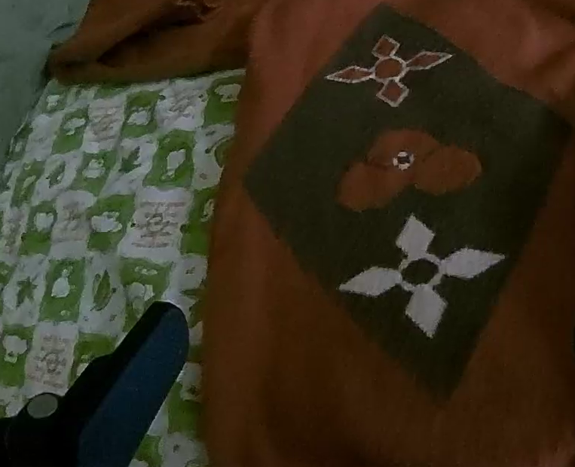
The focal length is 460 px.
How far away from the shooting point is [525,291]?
178 millimetres

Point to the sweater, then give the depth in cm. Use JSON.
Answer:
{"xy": [542, 133], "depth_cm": 20.7}

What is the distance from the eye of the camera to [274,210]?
243 millimetres

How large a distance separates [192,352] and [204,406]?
30 mm

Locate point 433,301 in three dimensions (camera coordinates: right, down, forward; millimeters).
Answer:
(61, 30, 192)

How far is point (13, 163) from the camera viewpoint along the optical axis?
0.38 meters

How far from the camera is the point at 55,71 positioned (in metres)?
0.41

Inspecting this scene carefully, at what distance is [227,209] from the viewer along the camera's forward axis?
0.837 ft

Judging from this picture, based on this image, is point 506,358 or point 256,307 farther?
point 256,307

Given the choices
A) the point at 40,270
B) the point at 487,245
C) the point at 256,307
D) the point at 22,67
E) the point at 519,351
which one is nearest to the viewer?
the point at 519,351

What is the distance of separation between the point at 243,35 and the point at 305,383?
251mm

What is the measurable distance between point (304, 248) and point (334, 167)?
4.8cm

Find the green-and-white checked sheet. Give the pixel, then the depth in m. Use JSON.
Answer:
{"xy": [90, 193], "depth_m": 0.317}

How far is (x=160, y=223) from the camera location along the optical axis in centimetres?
27.8

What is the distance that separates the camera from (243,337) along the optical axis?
0.708ft

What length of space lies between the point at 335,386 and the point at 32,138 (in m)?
0.36

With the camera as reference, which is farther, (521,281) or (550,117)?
(550,117)

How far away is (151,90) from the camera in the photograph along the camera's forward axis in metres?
0.35

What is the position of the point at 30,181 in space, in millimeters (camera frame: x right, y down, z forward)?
(-224, -36, 358)
